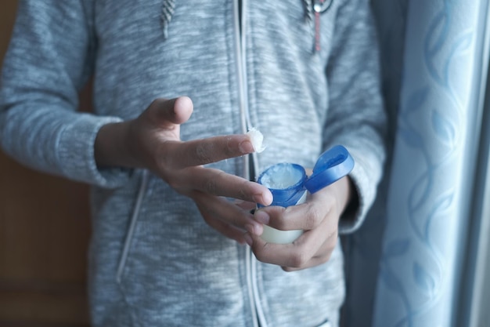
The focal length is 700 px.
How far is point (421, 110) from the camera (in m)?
0.744
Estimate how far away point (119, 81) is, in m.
0.740
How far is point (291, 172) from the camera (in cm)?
60.1
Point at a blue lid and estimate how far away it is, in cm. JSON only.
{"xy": [329, 168], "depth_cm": 57.8}
